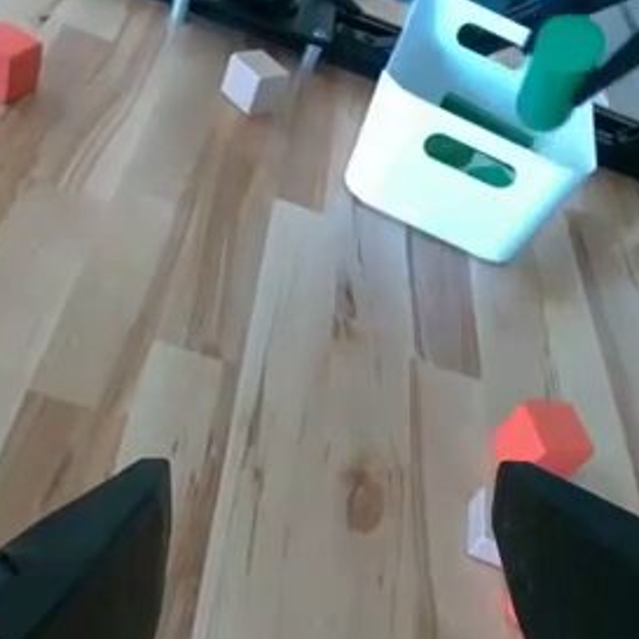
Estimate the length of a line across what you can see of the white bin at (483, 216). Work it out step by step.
Physical size: about 13.1 cm
Opposite edges: (378, 84), (584, 179)
Apparent size = sqrt((584 - 378)^2 + (179 - 84)^2) = 227 px
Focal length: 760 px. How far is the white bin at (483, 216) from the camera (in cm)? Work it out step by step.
Depth = focal length * physical size / apparent size = 760 * 13.1 / 227 = 43.9 cm
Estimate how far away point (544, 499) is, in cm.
9.2
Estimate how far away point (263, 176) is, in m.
0.48
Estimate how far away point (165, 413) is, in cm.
33.6
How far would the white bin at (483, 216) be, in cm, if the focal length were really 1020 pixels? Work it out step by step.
Depth = focal length * physical size / apparent size = 1020 * 13.1 / 227 = 58.9 cm
